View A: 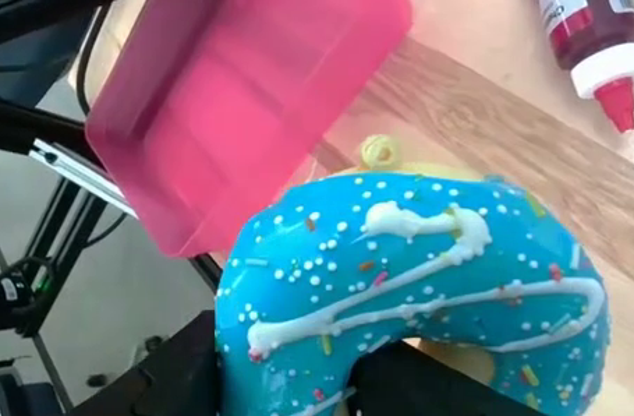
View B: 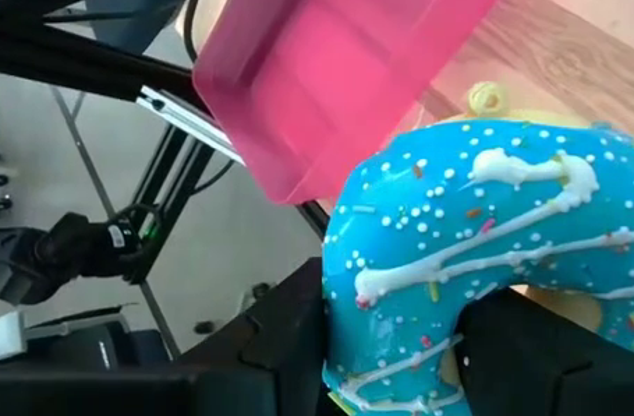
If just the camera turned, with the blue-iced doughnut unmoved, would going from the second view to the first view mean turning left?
No.

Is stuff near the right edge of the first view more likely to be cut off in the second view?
Yes.

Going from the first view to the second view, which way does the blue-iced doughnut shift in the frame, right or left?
Right.

